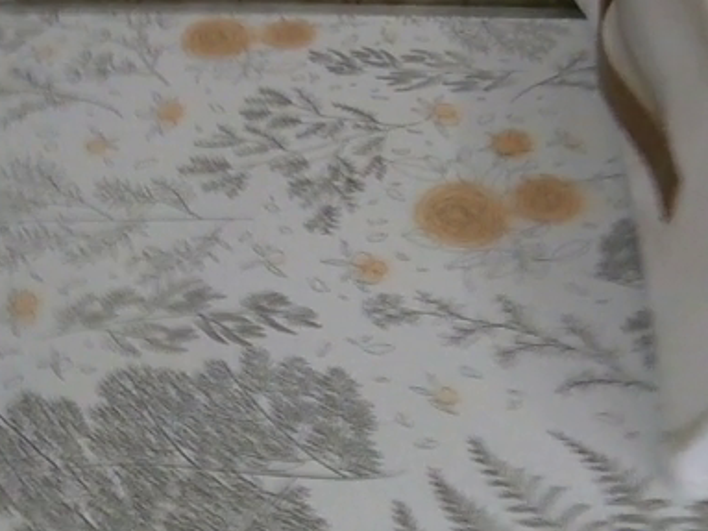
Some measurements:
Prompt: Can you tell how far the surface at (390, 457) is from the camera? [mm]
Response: 254 mm.

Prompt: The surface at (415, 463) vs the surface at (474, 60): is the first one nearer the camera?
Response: yes

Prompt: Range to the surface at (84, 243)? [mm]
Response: It's about 311 mm away.

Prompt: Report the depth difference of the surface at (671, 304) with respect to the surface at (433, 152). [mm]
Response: -91 mm, approximately.

